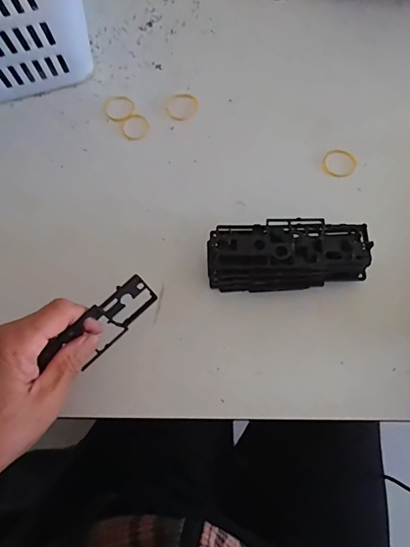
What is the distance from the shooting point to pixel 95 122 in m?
0.42

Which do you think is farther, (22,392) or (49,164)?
(49,164)

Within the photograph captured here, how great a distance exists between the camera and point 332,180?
383 mm

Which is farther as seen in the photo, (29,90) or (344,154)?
(29,90)

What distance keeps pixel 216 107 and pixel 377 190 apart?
0.595 feet

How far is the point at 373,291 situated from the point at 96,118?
12.59 inches

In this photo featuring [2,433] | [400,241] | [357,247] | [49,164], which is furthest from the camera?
[49,164]

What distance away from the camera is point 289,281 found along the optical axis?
0.33 metres

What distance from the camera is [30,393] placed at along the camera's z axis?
257 millimetres

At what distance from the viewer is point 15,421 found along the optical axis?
0.25 m

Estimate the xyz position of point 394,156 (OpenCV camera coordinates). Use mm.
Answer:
(182, -113, 384)

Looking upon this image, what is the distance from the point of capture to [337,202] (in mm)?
378

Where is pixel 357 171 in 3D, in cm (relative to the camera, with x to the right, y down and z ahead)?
(14.6, -9.8, 38.3)

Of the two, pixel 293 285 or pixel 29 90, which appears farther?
pixel 29 90

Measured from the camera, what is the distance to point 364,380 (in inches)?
12.89

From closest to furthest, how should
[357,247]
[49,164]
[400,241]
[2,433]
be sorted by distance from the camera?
[2,433]
[357,247]
[400,241]
[49,164]

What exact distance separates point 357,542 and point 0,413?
475mm

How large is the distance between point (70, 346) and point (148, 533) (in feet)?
0.67

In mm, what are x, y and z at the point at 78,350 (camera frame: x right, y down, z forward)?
(-88, 54, 287)

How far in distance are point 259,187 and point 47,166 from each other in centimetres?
21.0

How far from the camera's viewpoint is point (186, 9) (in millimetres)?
472

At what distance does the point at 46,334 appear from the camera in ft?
0.86

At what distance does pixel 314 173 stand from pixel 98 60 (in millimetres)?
268
